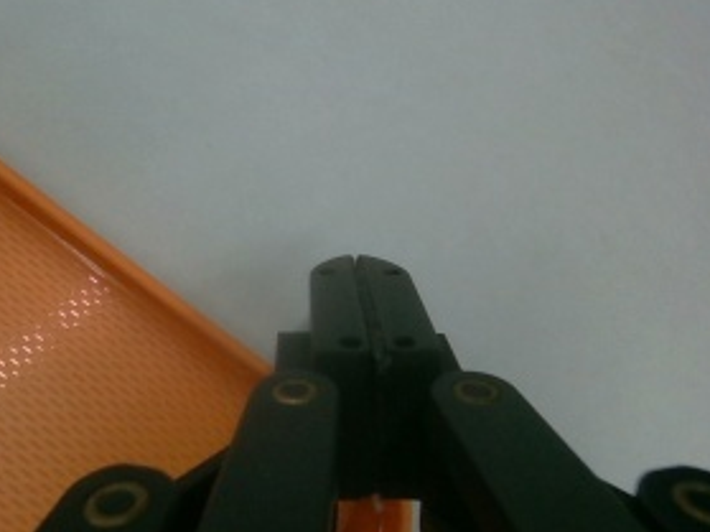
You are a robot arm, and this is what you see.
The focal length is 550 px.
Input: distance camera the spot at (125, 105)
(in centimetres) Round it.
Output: 12 cm from the camera.
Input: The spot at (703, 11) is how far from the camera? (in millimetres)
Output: Maybe 214 mm.
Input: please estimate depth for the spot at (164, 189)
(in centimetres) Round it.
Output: Maybe 12 cm.
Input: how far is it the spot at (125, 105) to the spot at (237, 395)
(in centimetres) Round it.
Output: Close to 7 cm.
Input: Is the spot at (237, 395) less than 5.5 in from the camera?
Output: Yes
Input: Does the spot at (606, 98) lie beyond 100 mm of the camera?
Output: Yes
